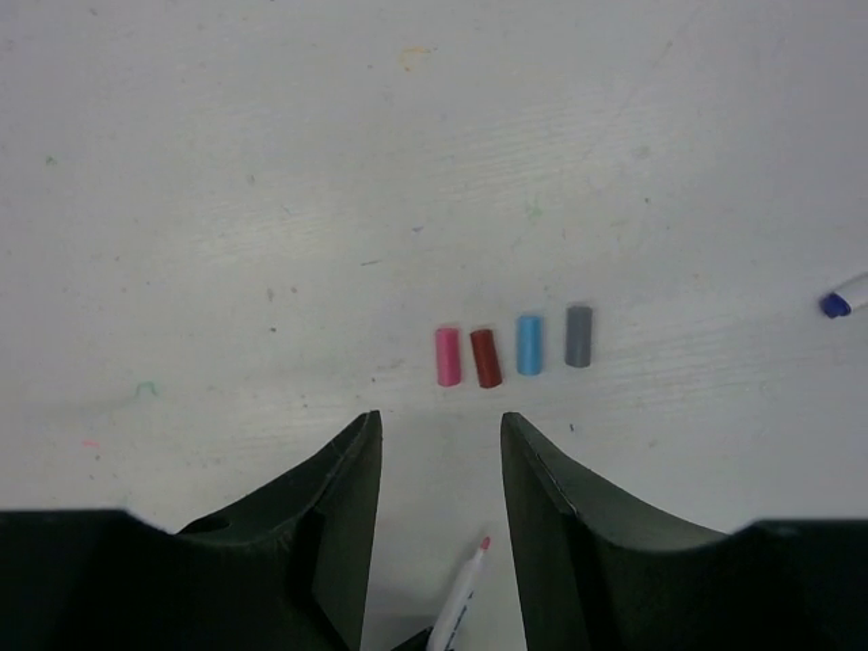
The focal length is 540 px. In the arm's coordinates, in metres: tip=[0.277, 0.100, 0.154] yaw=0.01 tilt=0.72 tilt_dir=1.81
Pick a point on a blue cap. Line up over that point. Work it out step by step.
Blue cap: at (529, 328)
Going straight down, the gripper lands at: (493, 321)
Gap right in the image ≈ 0.020 m
Gap up in the image ≈ -0.002 m
Image right, in the arm's axes = (cos(yaw), sin(yaw)) = (cos(0.01), sin(0.01)) = (1.000, 0.010)
Image up, in the arm's axes = (-sin(yaw), cos(yaw)) = (-0.010, 1.000)
Move = gap right × image right + gap up × image up = 0.020 × (1.000, 0.010) + (-0.002) × (-0.010, 1.000) = (0.020, -0.002) m
New position = tip + move = (0.277, 0.100) + (0.020, -0.002) = (0.297, 0.098) m
Length of the move = √(0.020² + (-0.002)²) = 0.02010 m
Lined up to begin with (within 0.02 m)? 0.02010 ≥ 0.02, so no
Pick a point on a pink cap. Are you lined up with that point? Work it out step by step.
Pink cap: at (448, 338)
Going straight down, the gripper lands at: (493, 321)
Gap right in the image ≈ -0.023 m
Gap up in the image ≈ -0.009 m
Image right, in the arm's axes = (cos(yaw), sin(yaw)) = (cos(0.01), sin(0.01)) = (1.000, 0.010)
Image up, in the arm's axes = (-sin(yaw), cos(yaw)) = (-0.010, 1.000)
Move = gap right × image right + gap up × image up = -0.023 × (1.000, 0.010) + (-0.009) × (-0.010, 1.000) = (-0.023, -0.009) m
New position = tip + move = (0.277, 0.100) + (-0.023, -0.009) = (0.254, 0.091) m
Length of the move = √((-0.023)² + (-0.009)²) = 0.025 m
Lined up (within 0.02 m)? 0.025 ≥ 0.02, so no
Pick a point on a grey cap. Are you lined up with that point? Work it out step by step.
Grey cap: at (579, 315)
Going straight down, the gripper lands at: (493, 321)
Gap right in the image ≈ 0.045 m
Gap up in the image ≈ 0.006 m
Image right, in the arm's axes = (cos(yaw), sin(yaw)) = (cos(0.01), sin(0.01)) = (1.000, 0.010)
Image up, in the arm's axes = (-sin(yaw), cos(yaw)) = (-0.010, 1.000)
Move = gap right × image right + gap up × image up = 0.045 × (1.000, 0.010) + 0.006 × (-0.010, 1.000) = (0.045, 0.006) m
New position = tip + move = (0.277, 0.100) + (0.045, 0.006) = (0.322, 0.106) m
Length of the move = √(0.045² + 0.006²) = 0.045 m
Lined up (within 0.02 m)? 0.045 ≥ 0.02, so no
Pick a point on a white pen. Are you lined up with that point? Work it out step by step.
White pen: at (450, 617)
Going straight down, the gripper lands at: (493, 321)
Gap right in the image ≈ -0.022 m
Gap up in the image ≈ -0.183 m
Image right, in the arm's axes = (cos(yaw), sin(yaw)) = (cos(0.01), sin(0.01)) = (1.000, 0.010)
Image up, in the arm's axes = (-sin(yaw), cos(yaw)) = (-0.010, 1.000)
Move = gap right × image right + gap up × image up = -0.022 × (1.000, 0.010) + (-0.183) × (-0.010, 1.000) = (-0.020, -0.183) m
New position = tip + move = (0.277, 0.100) + (-0.020, -0.183) = (0.257, -0.083) m
Length of the move = √((-0.020)² + (-0.183)²) = 0.184 m
Lined up (within 0.02 m)? 0.184 ≥ 0.02, so no
